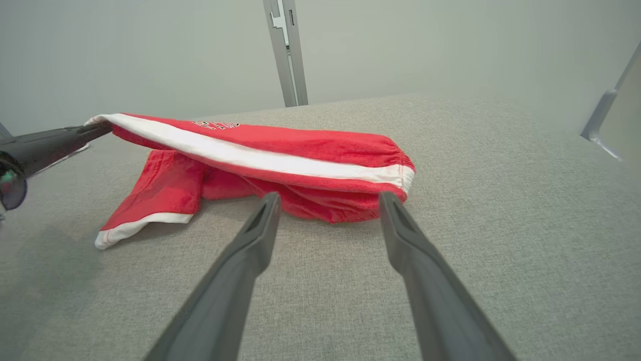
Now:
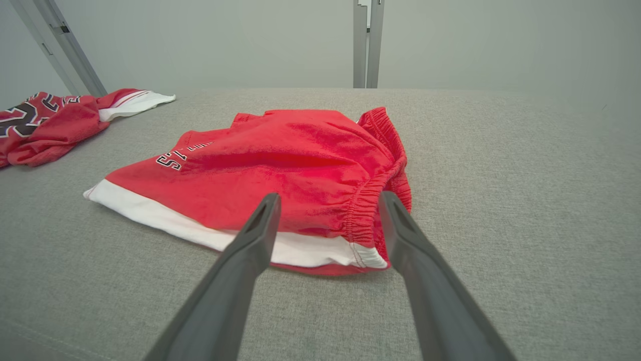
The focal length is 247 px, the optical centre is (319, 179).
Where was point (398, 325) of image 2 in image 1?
[313, 341]
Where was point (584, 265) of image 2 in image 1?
[475, 246]
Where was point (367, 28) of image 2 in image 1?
[286, 45]
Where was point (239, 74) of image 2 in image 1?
[165, 105]
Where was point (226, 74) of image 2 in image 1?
[152, 106]
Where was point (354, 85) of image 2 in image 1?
[286, 102]
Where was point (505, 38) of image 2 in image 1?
[411, 44]
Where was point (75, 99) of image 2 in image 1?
out of view
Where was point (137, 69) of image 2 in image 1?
[51, 114]
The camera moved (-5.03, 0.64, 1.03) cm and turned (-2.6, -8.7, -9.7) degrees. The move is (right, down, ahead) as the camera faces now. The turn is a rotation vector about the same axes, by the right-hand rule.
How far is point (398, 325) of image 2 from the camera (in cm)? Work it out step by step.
Same point in image 1: (313, 341)
Lens distortion: small
With the camera's turn undone = (313, 341) rotated by (2.6, 8.7, 9.7) degrees = (324, 325)
Shift in x = 324 − 398 = -74 px
Pixels from centre = 324 − 319 = 5 px
Depth = (focal length × move right − pixels from centre × move ahead) ÷ shift = (247 × (-5.03) − 5 × 1.03) ÷ (-74) = (-1242.41 − 5.15) ÷ (-74) = -1247.56 ÷ (-74) = 16.9 cm
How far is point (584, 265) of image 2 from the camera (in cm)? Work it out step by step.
Same point in image 1: (475, 246)
Lens distortion: too large to triangulate
Depth by eye ≈ 17.8 cm
